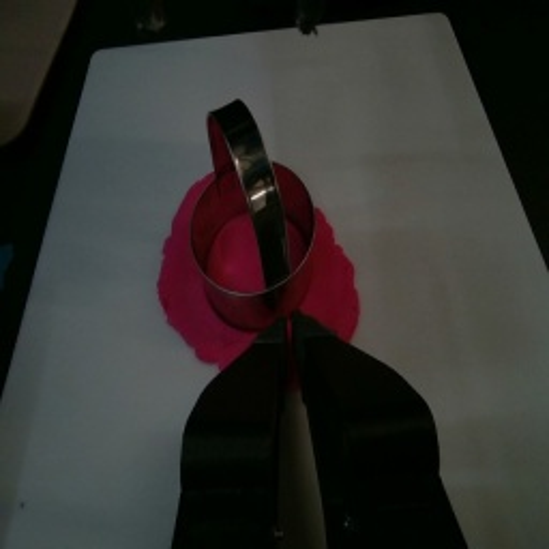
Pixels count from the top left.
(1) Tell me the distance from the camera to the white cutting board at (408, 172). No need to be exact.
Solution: 21cm
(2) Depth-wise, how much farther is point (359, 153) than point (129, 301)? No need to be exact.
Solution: 3cm
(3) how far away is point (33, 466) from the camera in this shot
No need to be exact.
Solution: 15cm
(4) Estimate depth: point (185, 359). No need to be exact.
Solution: 17cm
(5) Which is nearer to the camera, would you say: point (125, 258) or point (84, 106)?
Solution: point (125, 258)
